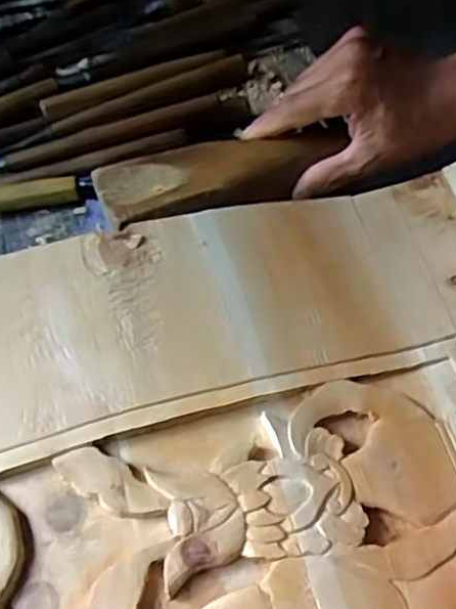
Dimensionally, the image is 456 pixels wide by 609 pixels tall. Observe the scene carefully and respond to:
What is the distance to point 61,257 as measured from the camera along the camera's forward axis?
0.42 m

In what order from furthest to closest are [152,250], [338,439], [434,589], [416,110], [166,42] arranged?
[166,42] > [416,110] > [152,250] > [338,439] > [434,589]

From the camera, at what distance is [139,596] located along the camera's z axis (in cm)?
29.7

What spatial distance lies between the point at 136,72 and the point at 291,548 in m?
0.45

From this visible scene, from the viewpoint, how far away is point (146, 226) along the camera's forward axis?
17.05 inches

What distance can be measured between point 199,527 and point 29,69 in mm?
465

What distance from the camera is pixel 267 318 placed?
39.8 centimetres

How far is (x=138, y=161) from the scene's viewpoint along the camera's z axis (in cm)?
50.3

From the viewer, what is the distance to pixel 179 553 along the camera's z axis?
1.004ft

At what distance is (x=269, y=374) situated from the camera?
1.222ft

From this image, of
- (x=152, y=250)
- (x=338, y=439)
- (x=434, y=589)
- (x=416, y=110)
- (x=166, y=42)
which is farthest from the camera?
(x=166, y=42)

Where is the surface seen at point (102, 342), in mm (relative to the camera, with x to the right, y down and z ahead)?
(-70, 23, 383)

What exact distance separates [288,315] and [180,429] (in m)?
0.10

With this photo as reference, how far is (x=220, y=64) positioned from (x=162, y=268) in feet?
0.89

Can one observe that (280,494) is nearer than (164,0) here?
Yes

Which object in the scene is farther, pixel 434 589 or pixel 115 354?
pixel 115 354

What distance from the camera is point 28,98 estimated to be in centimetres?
61.0

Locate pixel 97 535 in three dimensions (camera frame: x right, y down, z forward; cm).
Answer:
(-6.6, 11.6, 32.2)

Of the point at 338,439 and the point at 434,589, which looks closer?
the point at 434,589

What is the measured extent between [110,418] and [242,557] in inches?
4.06

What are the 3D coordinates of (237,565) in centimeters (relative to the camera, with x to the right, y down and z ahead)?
(0.4, 12.9, 30.9)

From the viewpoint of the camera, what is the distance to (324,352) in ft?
1.27

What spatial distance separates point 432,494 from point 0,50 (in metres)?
0.55
